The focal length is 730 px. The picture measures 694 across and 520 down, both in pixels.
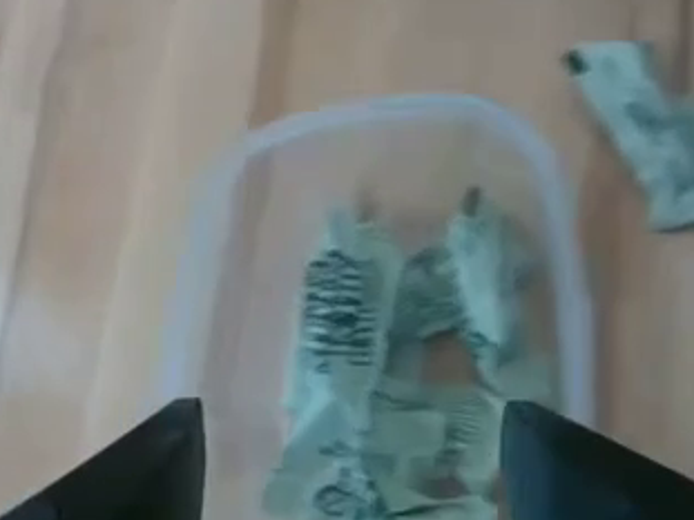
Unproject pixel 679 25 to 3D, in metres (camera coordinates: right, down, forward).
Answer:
(0.086, -0.061, 0.200)

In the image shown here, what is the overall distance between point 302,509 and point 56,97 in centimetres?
20.2

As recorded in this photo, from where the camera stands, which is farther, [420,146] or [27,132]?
[27,132]

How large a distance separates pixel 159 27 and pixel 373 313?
6.20 inches

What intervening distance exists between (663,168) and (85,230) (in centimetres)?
19.0

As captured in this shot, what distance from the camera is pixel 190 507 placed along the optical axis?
0.296 ft

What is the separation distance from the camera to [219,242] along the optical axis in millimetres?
237

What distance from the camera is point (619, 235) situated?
0.625ft

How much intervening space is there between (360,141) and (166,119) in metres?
0.08

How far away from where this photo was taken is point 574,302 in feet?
0.62

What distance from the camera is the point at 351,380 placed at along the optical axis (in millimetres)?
175

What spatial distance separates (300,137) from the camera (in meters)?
0.23

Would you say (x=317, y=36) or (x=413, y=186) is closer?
(x=413, y=186)

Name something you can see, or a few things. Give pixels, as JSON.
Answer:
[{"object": "clear rounded tub", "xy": [237, 161]}]

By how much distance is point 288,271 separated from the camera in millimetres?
224

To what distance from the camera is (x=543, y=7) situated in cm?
21.6

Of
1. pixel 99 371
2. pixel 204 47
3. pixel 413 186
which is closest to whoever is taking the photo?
pixel 413 186

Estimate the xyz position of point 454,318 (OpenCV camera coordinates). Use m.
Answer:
(0.027, 0.015, 0.190)
